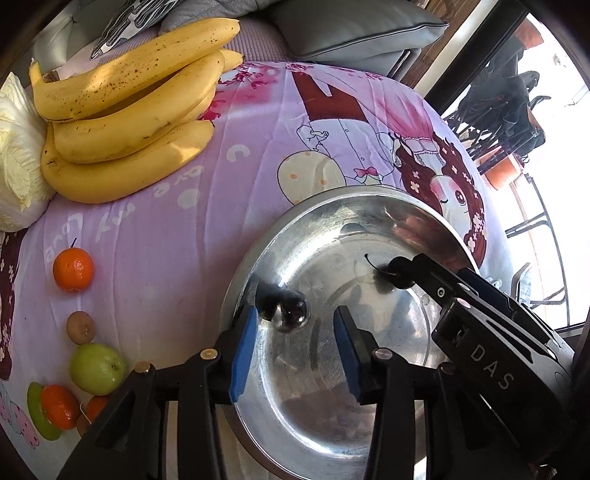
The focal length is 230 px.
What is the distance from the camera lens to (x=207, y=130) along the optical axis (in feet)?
0.551

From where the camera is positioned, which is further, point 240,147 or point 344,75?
point 344,75

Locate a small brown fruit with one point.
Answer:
(80,326)

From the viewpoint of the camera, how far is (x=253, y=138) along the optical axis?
188 mm

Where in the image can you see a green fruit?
(96, 368)

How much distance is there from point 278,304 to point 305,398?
0.074m

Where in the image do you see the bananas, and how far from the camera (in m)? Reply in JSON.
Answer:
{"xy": [129, 107], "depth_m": 0.106}

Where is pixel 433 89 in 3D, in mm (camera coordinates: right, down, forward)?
(501, -594, 535)

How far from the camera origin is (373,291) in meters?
0.172

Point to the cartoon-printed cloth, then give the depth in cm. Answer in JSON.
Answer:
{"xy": [176, 236], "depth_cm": 14.7}

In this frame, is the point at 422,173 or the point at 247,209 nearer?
the point at 247,209

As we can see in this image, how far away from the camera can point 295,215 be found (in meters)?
0.138

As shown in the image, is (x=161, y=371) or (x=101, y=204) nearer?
(x=161, y=371)

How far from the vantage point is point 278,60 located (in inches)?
10.29

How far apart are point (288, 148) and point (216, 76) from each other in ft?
0.310

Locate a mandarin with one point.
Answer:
(72,270)

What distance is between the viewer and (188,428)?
0.044 m

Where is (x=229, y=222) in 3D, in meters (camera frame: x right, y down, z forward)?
(-0.046, -0.023, 0.156)

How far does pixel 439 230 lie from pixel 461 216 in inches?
3.45

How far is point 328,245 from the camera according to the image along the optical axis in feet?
0.557

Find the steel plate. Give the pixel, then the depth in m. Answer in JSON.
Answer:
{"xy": [434, 217], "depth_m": 0.167}

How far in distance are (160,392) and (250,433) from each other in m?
0.067

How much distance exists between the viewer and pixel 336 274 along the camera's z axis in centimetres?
16.8
